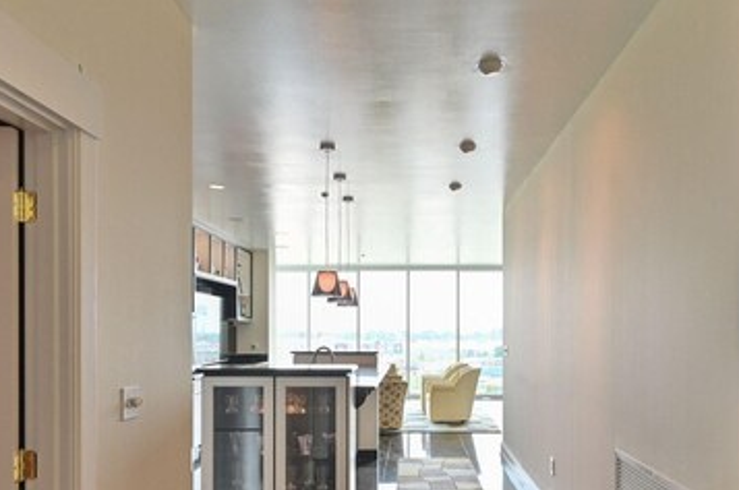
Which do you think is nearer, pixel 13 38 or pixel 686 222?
pixel 13 38

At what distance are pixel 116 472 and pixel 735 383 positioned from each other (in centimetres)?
199

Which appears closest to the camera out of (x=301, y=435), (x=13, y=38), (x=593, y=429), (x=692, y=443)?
(x=13, y=38)

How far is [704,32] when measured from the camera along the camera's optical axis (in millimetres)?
2334

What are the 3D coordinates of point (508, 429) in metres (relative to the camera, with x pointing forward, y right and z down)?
(6.89, 1.45, 1.92)

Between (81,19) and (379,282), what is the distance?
10.9 meters

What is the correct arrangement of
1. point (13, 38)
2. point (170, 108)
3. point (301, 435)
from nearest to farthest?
point (13, 38)
point (170, 108)
point (301, 435)

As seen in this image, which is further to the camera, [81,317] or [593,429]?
[593,429]

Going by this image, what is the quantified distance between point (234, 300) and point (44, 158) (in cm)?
909

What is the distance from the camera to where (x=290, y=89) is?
3.89 meters

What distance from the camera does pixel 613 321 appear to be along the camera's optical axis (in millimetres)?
3284

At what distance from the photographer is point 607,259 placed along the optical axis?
344cm

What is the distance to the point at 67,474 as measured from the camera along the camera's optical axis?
6.36ft

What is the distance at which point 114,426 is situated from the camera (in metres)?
2.23

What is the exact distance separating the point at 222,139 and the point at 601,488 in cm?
342

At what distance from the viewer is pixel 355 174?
5.94 meters

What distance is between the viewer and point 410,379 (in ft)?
42.0

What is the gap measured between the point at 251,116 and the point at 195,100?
40cm

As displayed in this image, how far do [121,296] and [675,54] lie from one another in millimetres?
2194

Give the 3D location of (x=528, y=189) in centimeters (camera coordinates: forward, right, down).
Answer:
(583, 137, -46)

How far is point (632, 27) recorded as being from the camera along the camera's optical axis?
301 centimetres

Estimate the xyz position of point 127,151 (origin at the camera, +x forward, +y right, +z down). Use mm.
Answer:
(2438, -826, -311)
